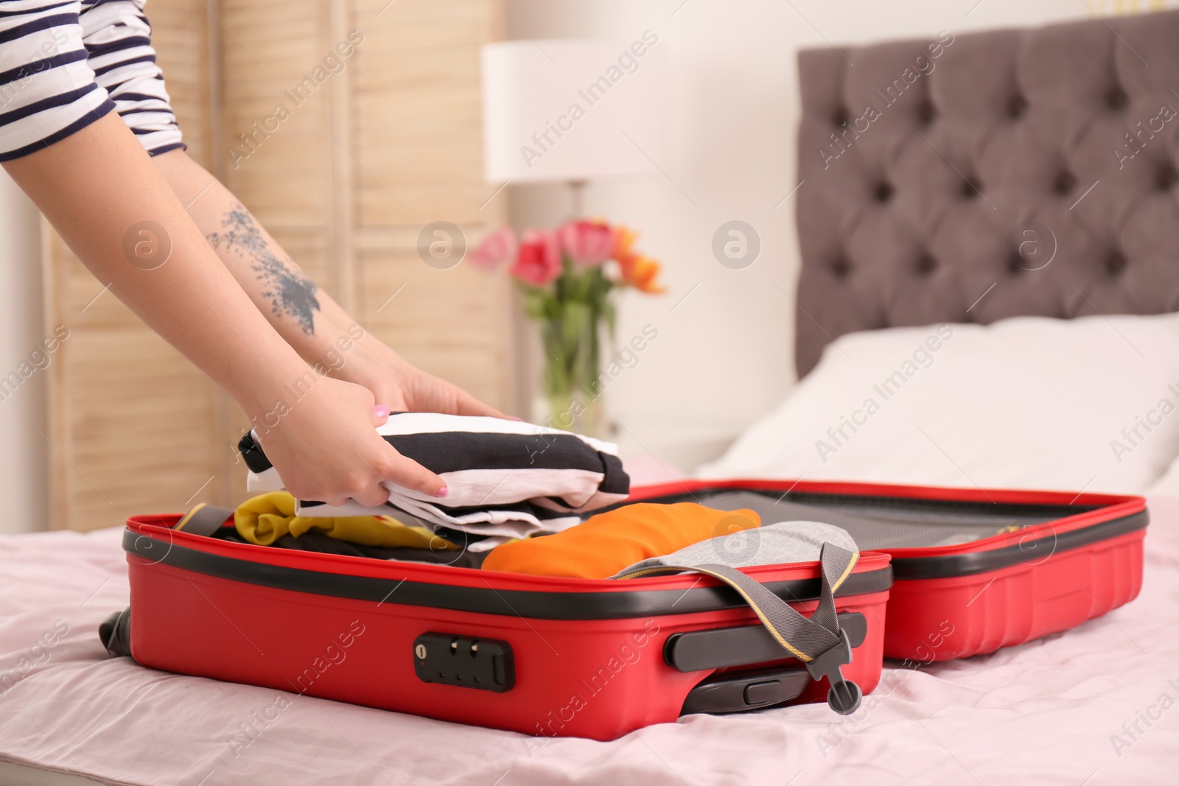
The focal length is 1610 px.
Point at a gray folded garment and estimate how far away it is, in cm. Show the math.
Pixel: (758, 547)
Edges: (614, 575), (850, 535)
Size in pixels = √((850 − 614)² + (575 − 535)²) = 239 px
Actual size ≈ 16.0 cm
Distance = focal length × actual size ÷ size in pixels = 1610 × 16.0 ÷ 239 = 107.8 cm
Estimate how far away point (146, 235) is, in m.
1.036
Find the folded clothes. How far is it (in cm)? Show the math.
Pixel: (483, 476)
Edges: (245, 462), (628, 479)
Size in pixels = √((628 − 245)² + (479 − 462)²) = 383 px
Actual size ≈ 28.0 cm
Distance = focal length × actual size ÷ size in pixels = 1610 × 28.0 ÷ 383 = 117.7 cm
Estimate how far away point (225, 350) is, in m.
1.059
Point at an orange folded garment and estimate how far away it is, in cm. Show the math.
Pixel: (618, 540)
Edges: (483, 568), (760, 516)
Size in pixels = √((760 − 483)² + (568 − 516)²) = 282 px
Actual size ≈ 18.4 cm
Distance = focal length × actual size ÷ size in pixels = 1610 × 18.4 ÷ 282 = 105.0 cm
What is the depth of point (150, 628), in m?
1.134
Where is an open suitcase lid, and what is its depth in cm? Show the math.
Pixel: (929, 518)
Edges: (632, 497), (1145, 526)
Size in pixels = √((1145 − 632)² + (526 − 497)²) = 514 px
Actual size ≈ 42.9 cm
Distance = focal length × actual size ÷ size in pixels = 1610 × 42.9 ÷ 514 = 134.4 cm
